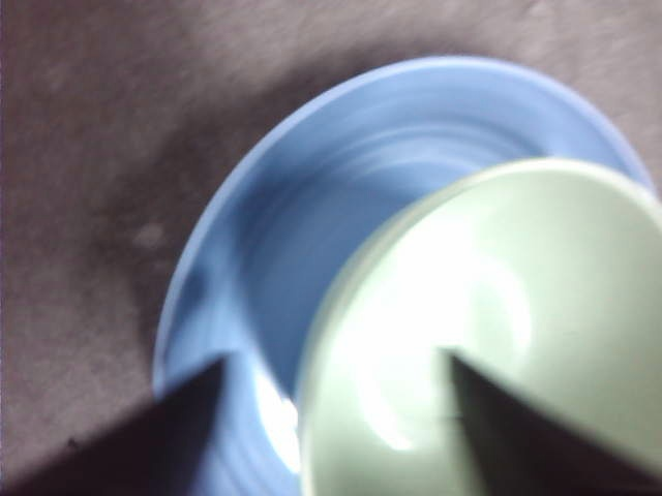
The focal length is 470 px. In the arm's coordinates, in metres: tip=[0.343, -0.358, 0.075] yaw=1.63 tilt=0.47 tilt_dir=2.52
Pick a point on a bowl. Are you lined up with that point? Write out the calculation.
Bowl: pixel (517, 311)
Where the gripper would land: (333, 354)
Gap right in the picture ≈ 0.081 m
Gap up in the picture ≈ 0.005 m
Picture right, in the arm's axes = (cos(yaw), sin(yaw)) = (cos(1.63), sin(1.63)) = (-0.059, 0.998)
Picture up, in the arm's axes = (-sin(yaw), cos(yaw)) = (-0.998, -0.059)
Move = gap right × picture right + gap up × picture up = 0.081 × (-0.059, 0.998) + 0.005 × (-0.998, -0.059) = (-0.010, 0.081) m
New position = tip + move = (0.343, -0.358) + (-0.010, 0.081) = (0.333, -0.277) m
Length of the move = √((-0.010)² + 0.081²) = 0.082 m
Lined up (within 0.02 m)? 0.082 ≥ 0.02, so no
